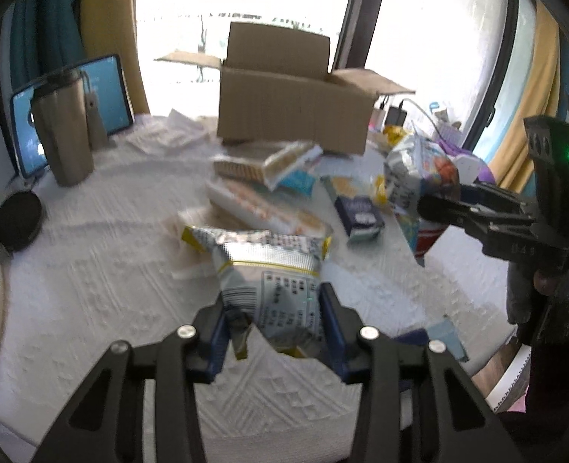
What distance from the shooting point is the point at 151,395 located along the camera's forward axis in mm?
111

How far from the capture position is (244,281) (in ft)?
0.291

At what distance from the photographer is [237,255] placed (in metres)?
0.096

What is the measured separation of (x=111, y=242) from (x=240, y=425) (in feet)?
0.693

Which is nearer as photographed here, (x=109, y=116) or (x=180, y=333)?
(x=180, y=333)

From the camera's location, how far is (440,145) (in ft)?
1.587

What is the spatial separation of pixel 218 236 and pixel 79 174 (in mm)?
309

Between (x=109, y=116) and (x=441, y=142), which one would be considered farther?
(x=441, y=142)

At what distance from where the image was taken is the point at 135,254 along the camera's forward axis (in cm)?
19.5

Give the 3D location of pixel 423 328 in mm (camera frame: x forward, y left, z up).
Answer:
(187, -138, -95)

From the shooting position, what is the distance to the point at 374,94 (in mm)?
360

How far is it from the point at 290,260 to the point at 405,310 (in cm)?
18.6

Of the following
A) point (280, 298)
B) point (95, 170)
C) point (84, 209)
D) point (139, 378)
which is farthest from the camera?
point (95, 170)

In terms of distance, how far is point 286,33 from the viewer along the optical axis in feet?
1.397

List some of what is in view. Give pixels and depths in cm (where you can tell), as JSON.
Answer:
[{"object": "table", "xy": [144, 200], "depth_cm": 24.5}, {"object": "biscuit pack", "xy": [266, 168], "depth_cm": 24.4}, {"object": "small blue box", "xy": [359, 217], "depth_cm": 27.6}, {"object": "long cracker pack", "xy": [262, 210], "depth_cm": 20.2}, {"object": "steel tumbler", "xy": [61, 137]}]

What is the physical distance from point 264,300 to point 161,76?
205.0cm

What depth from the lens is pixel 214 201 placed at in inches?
7.77

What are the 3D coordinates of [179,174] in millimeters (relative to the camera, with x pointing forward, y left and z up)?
(291, 144, 79)
